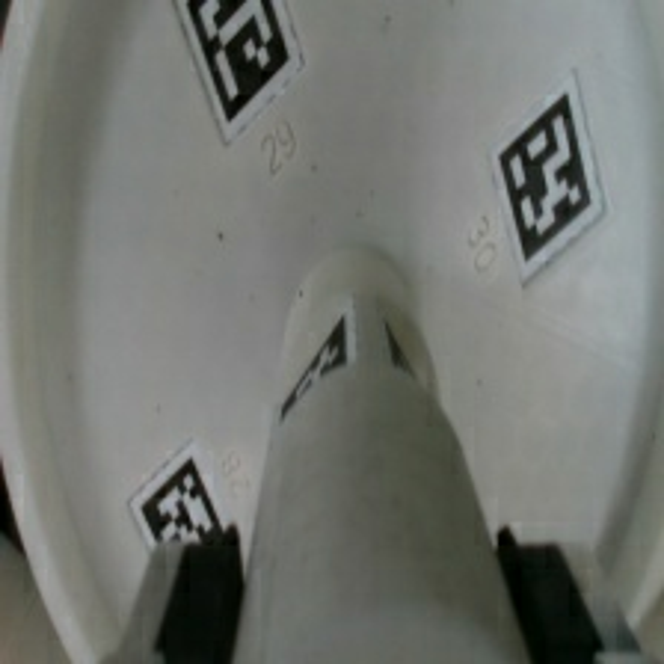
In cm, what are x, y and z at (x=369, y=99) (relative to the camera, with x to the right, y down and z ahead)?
(0.9, -3.6, 13.1)

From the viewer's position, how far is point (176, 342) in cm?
14.2

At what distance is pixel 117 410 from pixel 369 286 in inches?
3.20

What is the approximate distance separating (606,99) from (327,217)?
0.08 m

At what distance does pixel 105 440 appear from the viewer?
14.7 cm

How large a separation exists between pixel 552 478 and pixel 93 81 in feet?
0.50

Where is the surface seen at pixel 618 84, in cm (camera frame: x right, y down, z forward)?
(7.8, -3.8, 13.1)

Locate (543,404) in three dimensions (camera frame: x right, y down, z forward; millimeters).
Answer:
(65, 14, 148)

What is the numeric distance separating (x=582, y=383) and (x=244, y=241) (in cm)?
10.7

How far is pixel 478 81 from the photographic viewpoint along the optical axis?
131mm

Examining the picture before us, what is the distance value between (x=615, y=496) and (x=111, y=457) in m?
0.16

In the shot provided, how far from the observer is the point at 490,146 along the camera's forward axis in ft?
0.44

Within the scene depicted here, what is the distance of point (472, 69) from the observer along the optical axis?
0.427ft

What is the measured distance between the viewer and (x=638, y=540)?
14.9 cm

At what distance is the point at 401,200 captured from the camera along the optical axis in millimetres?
136

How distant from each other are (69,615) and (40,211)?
0.230 ft

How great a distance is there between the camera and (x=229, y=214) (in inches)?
5.36

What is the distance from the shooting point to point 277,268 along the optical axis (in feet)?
0.46
